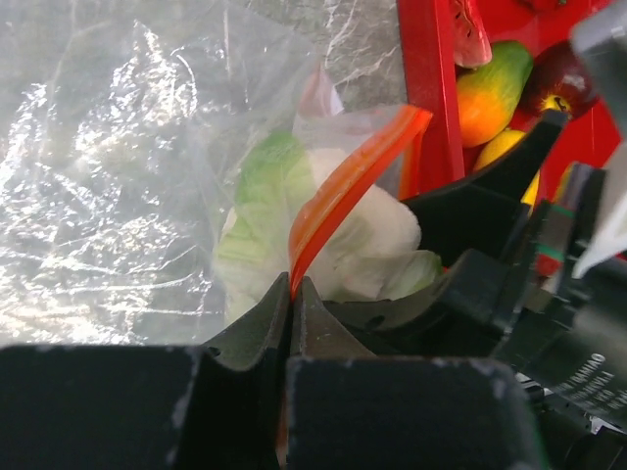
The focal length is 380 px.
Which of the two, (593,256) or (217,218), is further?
(217,218)

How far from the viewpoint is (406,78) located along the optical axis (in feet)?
1.199

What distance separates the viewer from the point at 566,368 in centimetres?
12.9

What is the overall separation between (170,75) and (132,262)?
5.96 inches

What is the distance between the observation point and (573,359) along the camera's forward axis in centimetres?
12.7

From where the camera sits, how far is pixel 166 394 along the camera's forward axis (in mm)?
31

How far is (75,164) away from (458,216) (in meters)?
0.271

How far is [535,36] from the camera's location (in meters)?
0.412

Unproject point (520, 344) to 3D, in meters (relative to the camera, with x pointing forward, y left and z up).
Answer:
(0.125, -0.068, -0.035)

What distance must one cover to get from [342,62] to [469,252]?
292 mm

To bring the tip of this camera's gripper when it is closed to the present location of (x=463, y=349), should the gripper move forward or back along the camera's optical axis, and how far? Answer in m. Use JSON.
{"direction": "back", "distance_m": 0.042}

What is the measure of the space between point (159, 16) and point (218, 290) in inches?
8.78

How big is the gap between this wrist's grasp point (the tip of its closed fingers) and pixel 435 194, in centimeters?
10.1

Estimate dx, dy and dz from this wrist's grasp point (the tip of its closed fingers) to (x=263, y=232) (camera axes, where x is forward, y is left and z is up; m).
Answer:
(0.024, 0.016, 0.020)

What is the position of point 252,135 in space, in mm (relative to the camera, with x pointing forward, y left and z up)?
(327, 51, 87)

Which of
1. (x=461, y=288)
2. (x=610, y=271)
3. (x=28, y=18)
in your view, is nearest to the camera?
(x=461, y=288)

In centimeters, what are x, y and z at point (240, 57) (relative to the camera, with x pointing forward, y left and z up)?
(31.6, 5.9, 15.0)

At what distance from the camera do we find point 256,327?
9.1 cm

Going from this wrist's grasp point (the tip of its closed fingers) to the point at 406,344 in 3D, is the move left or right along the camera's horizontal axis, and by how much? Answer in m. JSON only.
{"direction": "right", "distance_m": 0.035}

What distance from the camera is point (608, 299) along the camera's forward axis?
0.402 ft

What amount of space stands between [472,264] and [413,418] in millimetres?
81

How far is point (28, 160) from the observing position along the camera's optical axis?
0.900 ft

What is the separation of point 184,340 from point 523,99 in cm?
40.5

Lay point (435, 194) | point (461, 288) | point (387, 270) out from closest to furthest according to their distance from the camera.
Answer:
point (461, 288)
point (387, 270)
point (435, 194)

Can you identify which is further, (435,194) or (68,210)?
(68,210)

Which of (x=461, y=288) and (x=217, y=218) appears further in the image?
(x=217, y=218)

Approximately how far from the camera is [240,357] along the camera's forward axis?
7.1 cm
